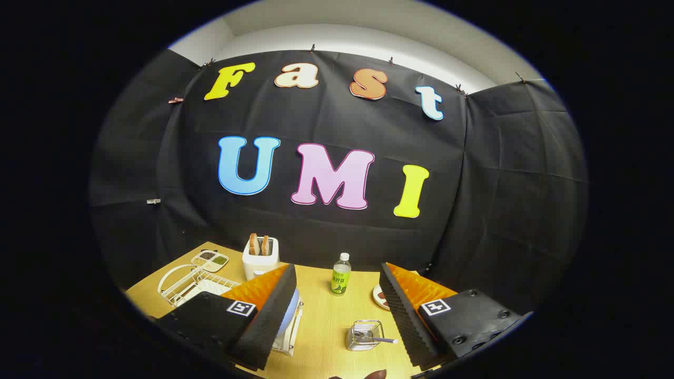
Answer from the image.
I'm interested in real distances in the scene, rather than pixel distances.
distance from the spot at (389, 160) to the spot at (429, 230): 50.0 centimetres.
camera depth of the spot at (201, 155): 63.4 centimetres.
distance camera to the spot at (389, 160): 77.0 centimetres.
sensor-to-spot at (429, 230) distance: 86.3 centimetres.
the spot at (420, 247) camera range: 87.1 centimetres.
